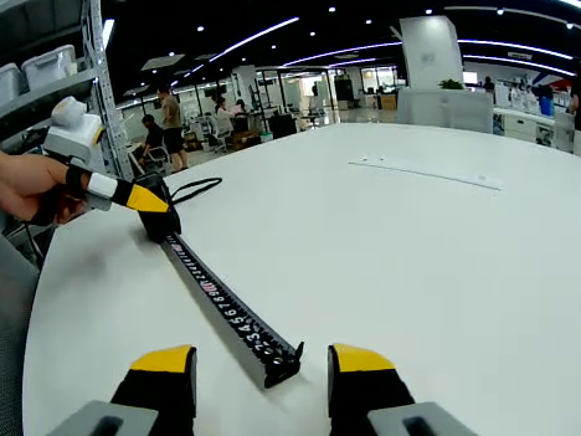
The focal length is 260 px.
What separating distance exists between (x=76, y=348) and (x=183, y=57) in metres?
6.111

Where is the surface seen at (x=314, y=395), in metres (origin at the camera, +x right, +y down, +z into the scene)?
(0.015, 0.093, 0.116)

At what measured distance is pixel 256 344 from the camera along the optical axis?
13.6cm

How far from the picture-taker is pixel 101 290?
22.1 cm

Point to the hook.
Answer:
[283, 367]

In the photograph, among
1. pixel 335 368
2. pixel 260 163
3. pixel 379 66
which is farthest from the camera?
pixel 379 66

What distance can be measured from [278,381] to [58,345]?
20.0 centimetres

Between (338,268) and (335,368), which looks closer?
(335,368)

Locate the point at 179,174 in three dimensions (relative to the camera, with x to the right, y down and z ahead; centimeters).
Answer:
(-30.2, -12.1, 66.9)

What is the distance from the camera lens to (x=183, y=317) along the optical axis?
0.181 m

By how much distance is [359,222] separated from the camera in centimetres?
27.9

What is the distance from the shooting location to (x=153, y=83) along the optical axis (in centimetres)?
489.9

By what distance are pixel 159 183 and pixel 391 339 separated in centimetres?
30.2

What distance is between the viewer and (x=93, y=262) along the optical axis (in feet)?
0.916

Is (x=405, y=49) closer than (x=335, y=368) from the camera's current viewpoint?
No

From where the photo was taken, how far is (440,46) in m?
3.564

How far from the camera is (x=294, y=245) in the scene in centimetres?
25.8

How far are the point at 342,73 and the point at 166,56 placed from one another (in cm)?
398.8
